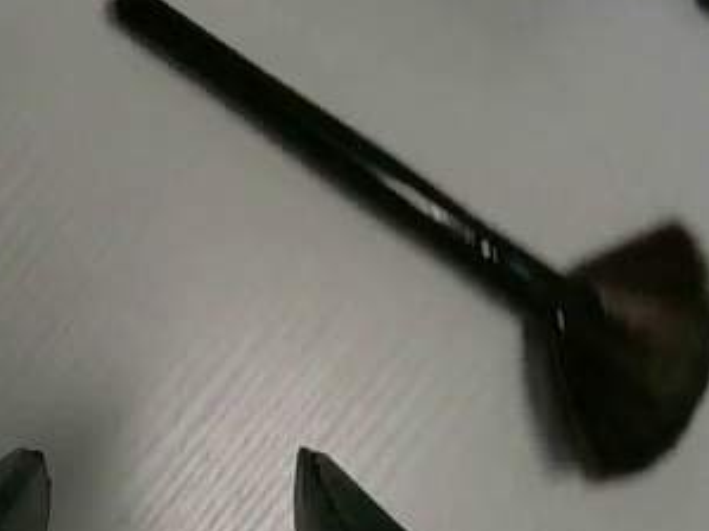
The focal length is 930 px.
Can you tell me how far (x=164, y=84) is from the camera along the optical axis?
23.9 centimetres

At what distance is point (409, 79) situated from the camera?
0.264 metres

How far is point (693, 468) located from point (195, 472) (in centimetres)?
14.6

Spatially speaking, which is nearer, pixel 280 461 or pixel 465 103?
pixel 280 461

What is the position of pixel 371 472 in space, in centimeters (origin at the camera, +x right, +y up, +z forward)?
(0.4, -5.5, 24.3)

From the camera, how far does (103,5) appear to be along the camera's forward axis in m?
0.237

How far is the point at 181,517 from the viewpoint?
223mm

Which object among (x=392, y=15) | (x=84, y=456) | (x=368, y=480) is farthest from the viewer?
(x=392, y=15)

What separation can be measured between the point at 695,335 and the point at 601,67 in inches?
3.18

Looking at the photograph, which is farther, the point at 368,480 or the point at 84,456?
the point at 368,480

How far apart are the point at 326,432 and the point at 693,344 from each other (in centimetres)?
10.4

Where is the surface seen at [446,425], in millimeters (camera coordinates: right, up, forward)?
(24, -43, 253)

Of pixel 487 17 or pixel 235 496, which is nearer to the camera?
pixel 235 496

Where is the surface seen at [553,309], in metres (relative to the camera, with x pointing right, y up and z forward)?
(0.052, -0.012, 0.261)

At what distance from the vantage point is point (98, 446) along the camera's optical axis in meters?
0.219

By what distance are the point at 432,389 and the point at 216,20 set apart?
0.369ft

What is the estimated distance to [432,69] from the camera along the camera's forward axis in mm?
267

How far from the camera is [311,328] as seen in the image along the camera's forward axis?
0.243 metres

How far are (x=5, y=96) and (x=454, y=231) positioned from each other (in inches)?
4.72

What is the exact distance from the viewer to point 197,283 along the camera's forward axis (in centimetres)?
23.4

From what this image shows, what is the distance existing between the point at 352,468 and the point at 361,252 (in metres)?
0.057

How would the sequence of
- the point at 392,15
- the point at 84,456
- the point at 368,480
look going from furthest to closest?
the point at 392,15
the point at 368,480
the point at 84,456

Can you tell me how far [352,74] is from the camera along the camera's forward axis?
0.848 ft
